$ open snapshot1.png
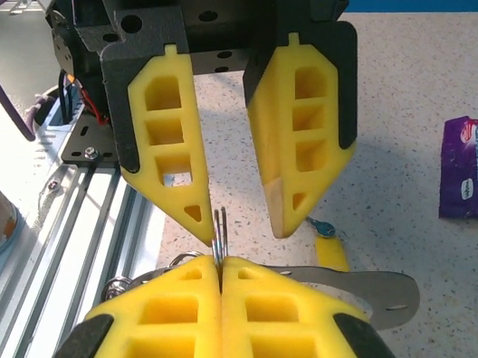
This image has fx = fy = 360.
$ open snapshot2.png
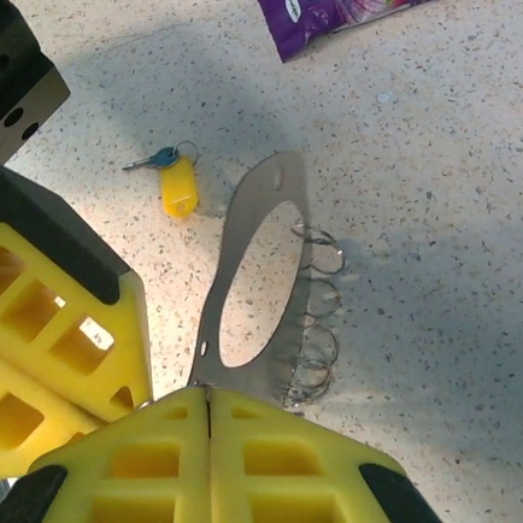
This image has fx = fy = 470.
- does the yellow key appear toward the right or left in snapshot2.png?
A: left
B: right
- A
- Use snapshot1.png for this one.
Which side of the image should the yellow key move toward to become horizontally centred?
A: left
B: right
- A
